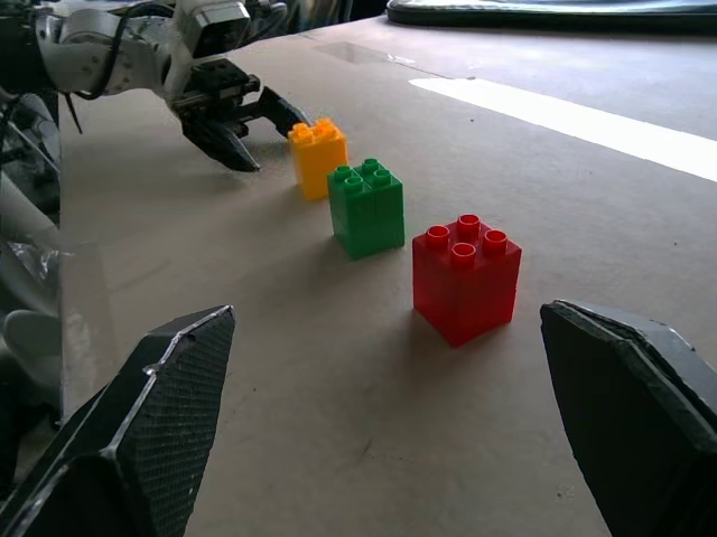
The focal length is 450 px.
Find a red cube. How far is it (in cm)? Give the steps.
Position in the image: (465, 281)
Edges: (412, 280), (518, 280)
Size in the image = 518 - 412 = 106 px
True size ~ 4.2 cm
Depth = focal length * true size / size in the image = 450 * 4.2 / 106 = 17.8 cm
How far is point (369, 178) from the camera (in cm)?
22.8
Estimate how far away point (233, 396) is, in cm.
17.3
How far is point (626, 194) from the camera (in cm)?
25.0
